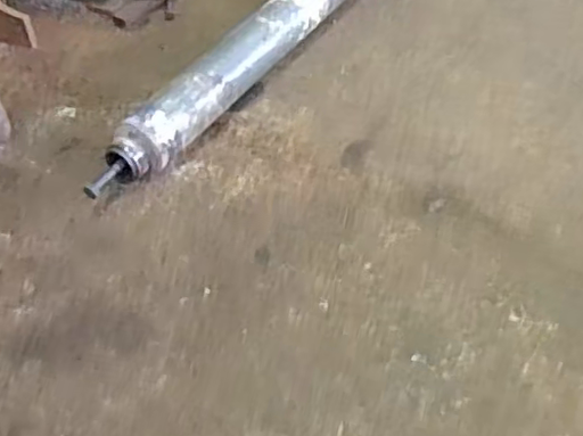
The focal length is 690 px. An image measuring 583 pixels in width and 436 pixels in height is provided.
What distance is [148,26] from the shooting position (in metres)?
1.943

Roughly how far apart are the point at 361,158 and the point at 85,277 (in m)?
0.639

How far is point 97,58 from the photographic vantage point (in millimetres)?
1835

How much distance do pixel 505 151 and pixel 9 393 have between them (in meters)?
1.094

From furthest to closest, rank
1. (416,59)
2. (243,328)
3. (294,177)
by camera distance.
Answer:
(416,59)
(294,177)
(243,328)

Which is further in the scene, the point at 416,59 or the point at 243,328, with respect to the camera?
the point at 416,59

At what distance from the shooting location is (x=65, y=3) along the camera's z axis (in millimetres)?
2099

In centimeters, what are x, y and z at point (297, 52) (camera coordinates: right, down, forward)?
(1.6, -43.5, 183.5)

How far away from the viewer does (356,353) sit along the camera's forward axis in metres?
1.166

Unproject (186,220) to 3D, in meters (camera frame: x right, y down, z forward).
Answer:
(-0.217, 0.005, 1.425)

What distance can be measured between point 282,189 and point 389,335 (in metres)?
0.434

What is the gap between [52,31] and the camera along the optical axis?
6.576ft

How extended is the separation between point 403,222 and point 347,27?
2.481 ft

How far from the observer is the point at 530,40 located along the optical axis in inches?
71.61

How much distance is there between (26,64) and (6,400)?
40.87 inches

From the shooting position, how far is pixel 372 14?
1963 mm

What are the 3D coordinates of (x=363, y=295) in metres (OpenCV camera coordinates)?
(0.132, 0.142, 1.260)

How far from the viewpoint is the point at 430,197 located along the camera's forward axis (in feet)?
4.704

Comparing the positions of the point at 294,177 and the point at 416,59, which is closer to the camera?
the point at 294,177

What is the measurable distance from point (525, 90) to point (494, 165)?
0.955 ft

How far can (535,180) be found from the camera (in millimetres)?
1445

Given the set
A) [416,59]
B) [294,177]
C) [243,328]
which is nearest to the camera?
[243,328]
